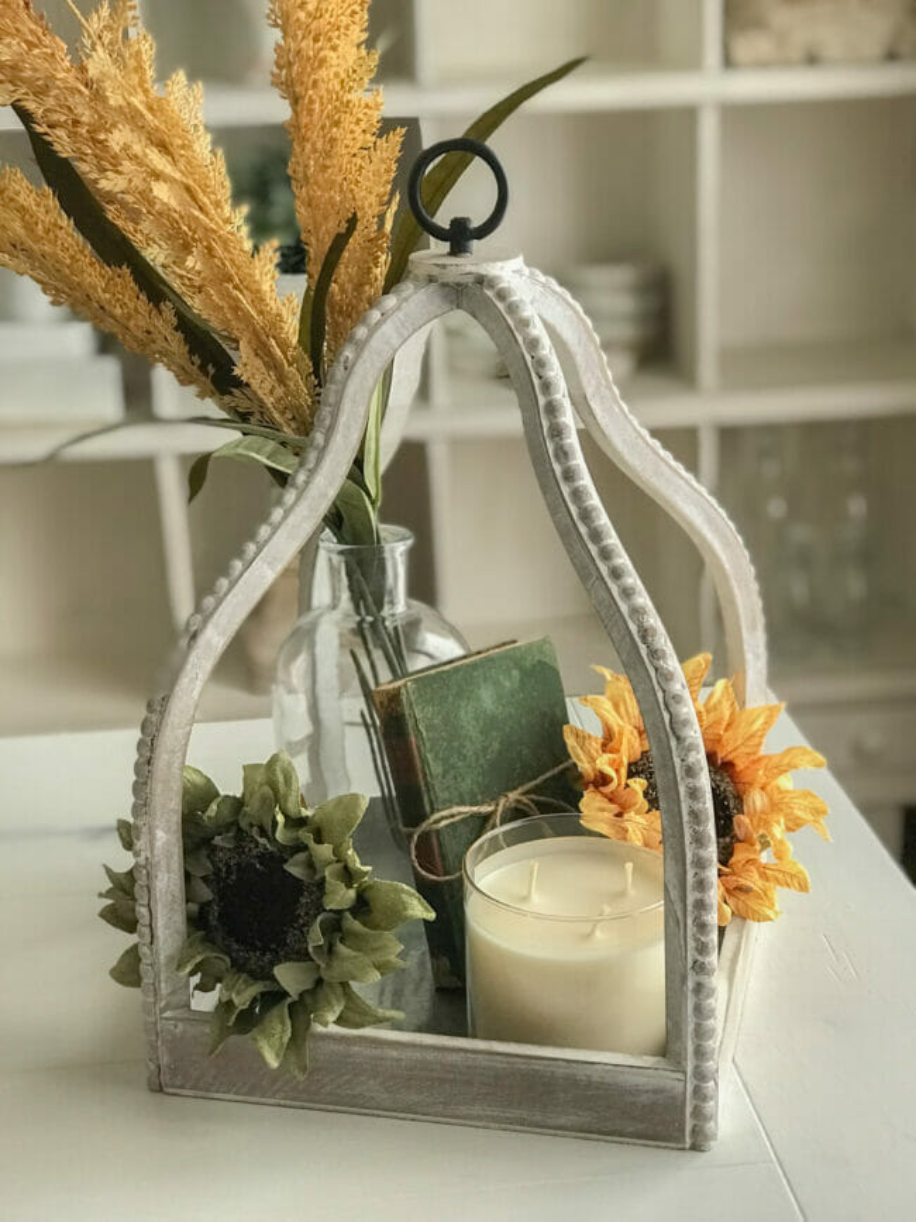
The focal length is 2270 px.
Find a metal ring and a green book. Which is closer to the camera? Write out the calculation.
Metal ring: pixel (457, 224), depth ≈ 101.5 cm
Green book: pixel (469, 760), depth ≈ 114.5 cm
Compare the depths: 101.5 < 114.5
Closer: metal ring
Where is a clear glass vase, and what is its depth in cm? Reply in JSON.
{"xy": [344, 653], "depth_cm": 121.6}
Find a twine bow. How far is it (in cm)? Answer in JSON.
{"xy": [492, 813], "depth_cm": 114.8}
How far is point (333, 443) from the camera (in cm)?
103.7
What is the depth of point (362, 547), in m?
1.186
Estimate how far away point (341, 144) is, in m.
1.067
